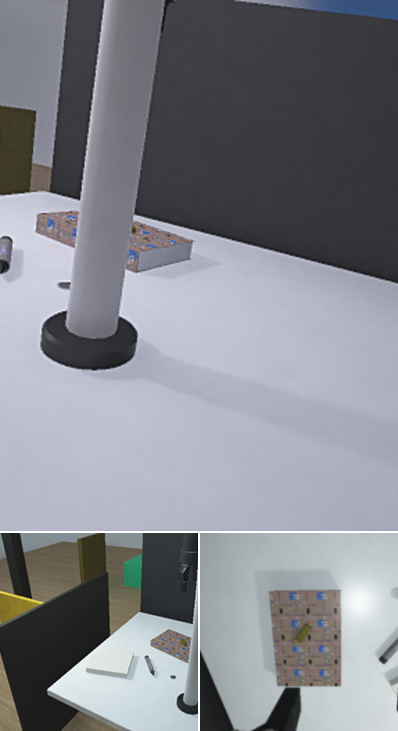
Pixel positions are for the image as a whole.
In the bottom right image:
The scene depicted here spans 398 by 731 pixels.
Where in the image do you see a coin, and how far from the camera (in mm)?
[396, 593], 404 mm

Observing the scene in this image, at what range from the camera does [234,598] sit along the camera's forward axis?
18.86 inches

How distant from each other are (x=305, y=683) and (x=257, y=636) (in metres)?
0.159

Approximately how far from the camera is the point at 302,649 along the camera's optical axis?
0.444m

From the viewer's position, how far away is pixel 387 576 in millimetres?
402

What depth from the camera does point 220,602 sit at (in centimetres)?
48.8

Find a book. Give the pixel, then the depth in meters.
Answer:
(318, 645), 0.435 meters

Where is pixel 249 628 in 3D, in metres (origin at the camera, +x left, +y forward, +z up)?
(0.112, 0.490, 0.008)

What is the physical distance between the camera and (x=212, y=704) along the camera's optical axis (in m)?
0.579

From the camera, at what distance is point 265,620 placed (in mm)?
478

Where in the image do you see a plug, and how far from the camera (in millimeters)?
(302, 635), 426 millimeters

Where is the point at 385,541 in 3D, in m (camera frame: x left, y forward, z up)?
(-0.179, 0.386, 0.188)

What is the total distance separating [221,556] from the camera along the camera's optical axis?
461 mm

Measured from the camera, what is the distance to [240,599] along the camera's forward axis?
0.477 metres
